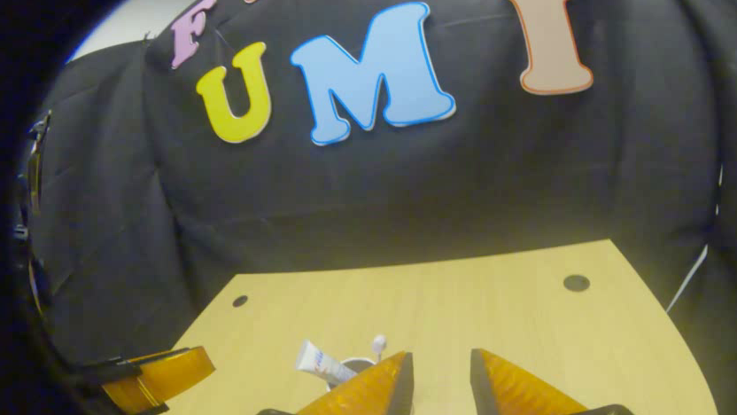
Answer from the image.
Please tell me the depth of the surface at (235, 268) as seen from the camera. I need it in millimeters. About 897 millimeters.
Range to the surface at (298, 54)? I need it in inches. About 21 inches.
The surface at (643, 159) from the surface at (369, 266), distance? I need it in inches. About 28 inches.
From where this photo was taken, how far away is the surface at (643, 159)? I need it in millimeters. About 370 millimeters.
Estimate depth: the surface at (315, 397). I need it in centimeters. About 37 centimeters.
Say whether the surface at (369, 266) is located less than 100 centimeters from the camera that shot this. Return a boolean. True
